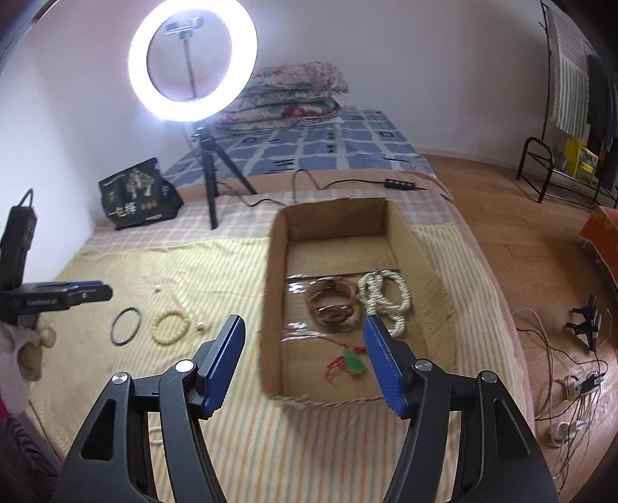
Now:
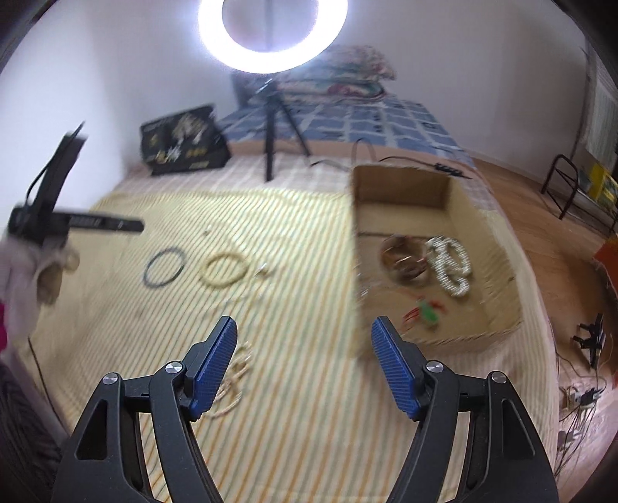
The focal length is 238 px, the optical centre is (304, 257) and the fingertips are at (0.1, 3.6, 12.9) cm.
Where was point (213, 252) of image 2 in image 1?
[162, 310]
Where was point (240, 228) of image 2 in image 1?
[184, 284]
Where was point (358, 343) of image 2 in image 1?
[281, 394]
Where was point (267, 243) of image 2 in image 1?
[206, 298]
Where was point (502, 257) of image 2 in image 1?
[440, 290]
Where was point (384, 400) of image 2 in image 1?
[308, 445]
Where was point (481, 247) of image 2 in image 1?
[419, 278]
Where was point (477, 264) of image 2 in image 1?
[417, 297]
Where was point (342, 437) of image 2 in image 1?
[270, 478]
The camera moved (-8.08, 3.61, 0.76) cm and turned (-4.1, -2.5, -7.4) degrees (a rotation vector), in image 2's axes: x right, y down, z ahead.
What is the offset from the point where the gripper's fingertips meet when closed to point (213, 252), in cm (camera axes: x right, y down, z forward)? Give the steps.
In image 1: (162, 310)
Lens distortion: too large to triangulate
Estimated depth ≈ 30.8 cm
Right of the camera ≈ -12.4 cm
Down from the camera ≈ -0.7 cm
Offset = (right, down, depth) - fingertips = (-12.4, -0.7, 30.8) - (0.1, 3.6, 12.9) = (-12.5, -4.3, 17.9) cm
Between the fingers? no
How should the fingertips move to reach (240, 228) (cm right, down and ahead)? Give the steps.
In image 1: (184, 284)
Lens distortion: too large to triangulate
Estimated depth ≈ 33.8 cm
Right of the camera = (x - centre x) * depth / focal length = (240 - 304) * 33.8 / 238 = -9.1 cm
Down from the camera = (y - centre y) * depth / focal length = (228 - 257) * 33.8 / 238 = -4.1 cm
Offset = (right, down, depth) - fingertips = (-9.1, -4.1, 33.8) - (0.1, 3.6, 12.9) = (-9.2, -7.7, 20.9) cm
Between the fingers? no
